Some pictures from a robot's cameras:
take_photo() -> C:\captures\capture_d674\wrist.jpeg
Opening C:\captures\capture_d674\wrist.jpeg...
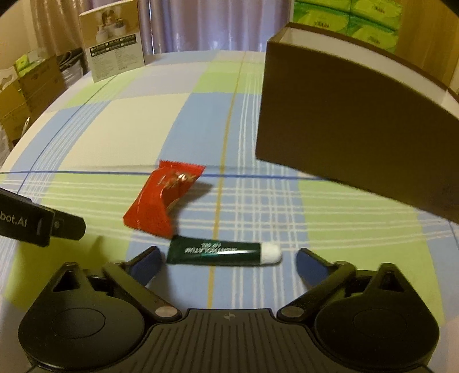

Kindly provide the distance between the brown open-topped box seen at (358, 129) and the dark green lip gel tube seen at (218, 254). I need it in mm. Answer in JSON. {"result_mm": 150}
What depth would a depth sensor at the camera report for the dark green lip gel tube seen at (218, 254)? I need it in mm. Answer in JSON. {"result_mm": 148}
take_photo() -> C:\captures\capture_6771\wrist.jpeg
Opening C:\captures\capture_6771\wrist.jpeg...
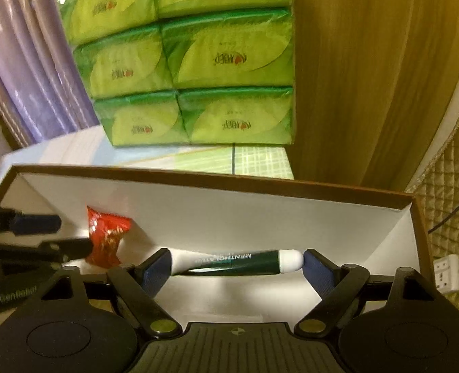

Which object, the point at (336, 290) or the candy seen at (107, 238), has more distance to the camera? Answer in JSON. {"result": "candy seen at (107, 238)"}
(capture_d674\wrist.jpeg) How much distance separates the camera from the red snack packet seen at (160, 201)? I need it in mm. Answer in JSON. {"result_mm": 156}
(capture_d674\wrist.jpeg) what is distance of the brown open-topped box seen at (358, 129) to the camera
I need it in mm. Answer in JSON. {"result_mm": 148}
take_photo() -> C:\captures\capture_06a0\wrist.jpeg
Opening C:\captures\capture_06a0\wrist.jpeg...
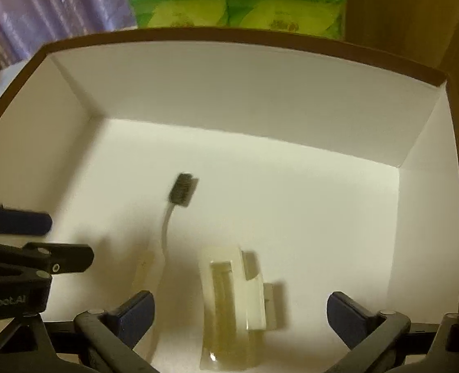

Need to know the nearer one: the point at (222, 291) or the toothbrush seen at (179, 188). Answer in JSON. {"result": "point at (222, 291)"}
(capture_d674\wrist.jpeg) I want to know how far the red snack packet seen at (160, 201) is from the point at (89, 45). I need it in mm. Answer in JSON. {"result_mm": 451}
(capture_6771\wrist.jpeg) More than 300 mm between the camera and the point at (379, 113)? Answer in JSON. {"result": true}
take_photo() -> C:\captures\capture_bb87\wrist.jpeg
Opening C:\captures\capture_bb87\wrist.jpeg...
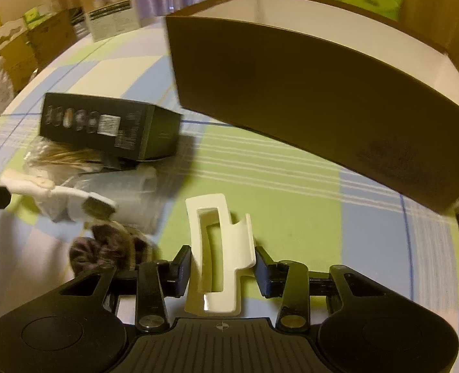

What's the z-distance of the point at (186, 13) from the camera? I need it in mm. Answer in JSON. {"result_mm": 211}
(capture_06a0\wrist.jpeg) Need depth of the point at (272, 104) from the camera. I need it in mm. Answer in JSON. {"result_mm": 241}
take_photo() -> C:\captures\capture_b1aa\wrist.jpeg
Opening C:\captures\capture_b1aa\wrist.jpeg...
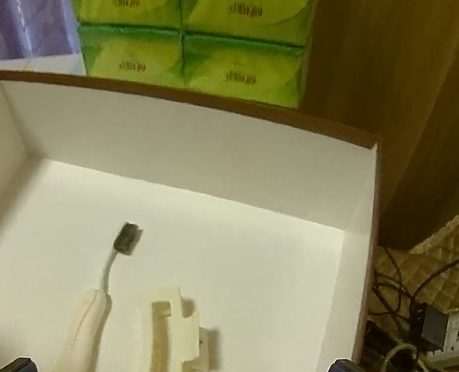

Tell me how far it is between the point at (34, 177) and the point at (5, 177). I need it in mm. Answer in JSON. {"result_mm": 32}
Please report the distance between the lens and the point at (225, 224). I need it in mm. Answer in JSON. {"result_mm": 397}
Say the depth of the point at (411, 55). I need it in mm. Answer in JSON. {"result_mm": 590}
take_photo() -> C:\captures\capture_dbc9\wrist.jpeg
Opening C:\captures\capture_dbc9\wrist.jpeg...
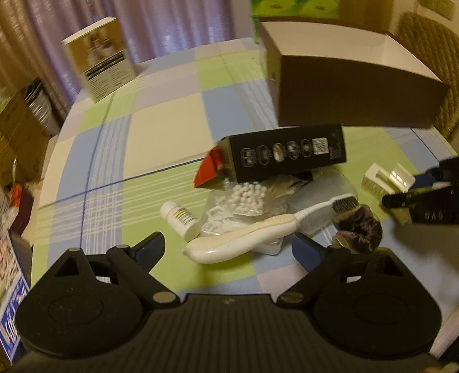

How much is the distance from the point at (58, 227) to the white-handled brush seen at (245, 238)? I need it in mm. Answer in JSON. {"result_mm": 297}
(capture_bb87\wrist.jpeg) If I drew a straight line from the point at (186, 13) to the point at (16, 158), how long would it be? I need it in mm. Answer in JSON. {"result_mm": 313}
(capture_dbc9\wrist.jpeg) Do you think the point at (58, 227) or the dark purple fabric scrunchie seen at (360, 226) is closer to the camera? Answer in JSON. {"result": "dark purple fabric scrunchie seen at (360, 226)"}
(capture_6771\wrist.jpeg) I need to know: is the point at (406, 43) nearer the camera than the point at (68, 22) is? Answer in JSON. {"result": false}
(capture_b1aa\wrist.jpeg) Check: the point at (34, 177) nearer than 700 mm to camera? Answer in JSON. {"result": true}
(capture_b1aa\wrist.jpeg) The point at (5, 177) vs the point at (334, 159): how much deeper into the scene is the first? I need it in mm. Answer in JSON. {"result_mm": 78}
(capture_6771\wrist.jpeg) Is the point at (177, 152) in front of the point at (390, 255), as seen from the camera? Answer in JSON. {"result": false}
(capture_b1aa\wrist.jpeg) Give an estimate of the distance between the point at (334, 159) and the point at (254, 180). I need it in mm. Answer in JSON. {"result_mm": 77}
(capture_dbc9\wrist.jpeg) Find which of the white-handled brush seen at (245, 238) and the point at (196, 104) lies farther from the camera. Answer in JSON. {"result": "point at (196, 104)"}
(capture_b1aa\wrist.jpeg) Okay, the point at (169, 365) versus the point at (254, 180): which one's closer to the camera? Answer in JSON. {"result": "point at (169, 365)"}
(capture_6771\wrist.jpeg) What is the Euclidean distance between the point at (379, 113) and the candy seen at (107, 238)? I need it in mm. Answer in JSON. {"result_mm": 514}
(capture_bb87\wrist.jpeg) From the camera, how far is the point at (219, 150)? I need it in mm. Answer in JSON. {"result_mm": 246}
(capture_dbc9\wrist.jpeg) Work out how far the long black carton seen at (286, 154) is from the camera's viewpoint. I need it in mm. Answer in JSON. {"result_mm": 202}
